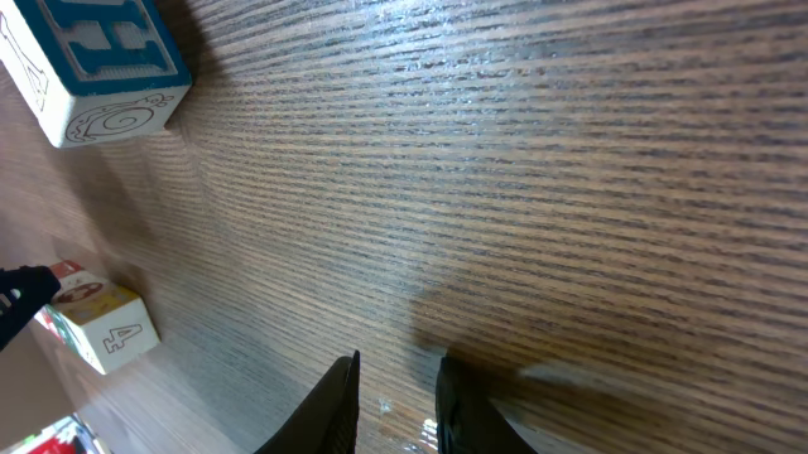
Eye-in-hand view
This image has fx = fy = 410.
Measured left/right from the fingertips, the blue-faced cube at column 96, row 68 sits 71 millimeters left.
The tool-frame vertical offset from the gripper line to the blue-faced cube at column 96, row 68 comes out to 65 millimeters up.
The blue-faced cube at column 96, row 68 lies ahead of the gripper tips, along the gripper axis, by 29 millimeters.
